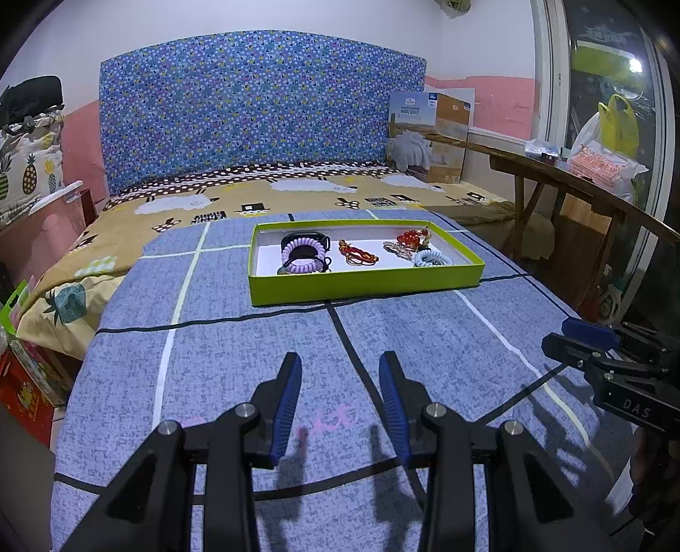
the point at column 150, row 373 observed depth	164 mm
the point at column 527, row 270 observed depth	1035 mm
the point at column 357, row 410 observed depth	161 mm
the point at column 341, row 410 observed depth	160 mm
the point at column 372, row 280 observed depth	267 mm
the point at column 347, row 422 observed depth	153 mm
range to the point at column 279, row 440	69 mm
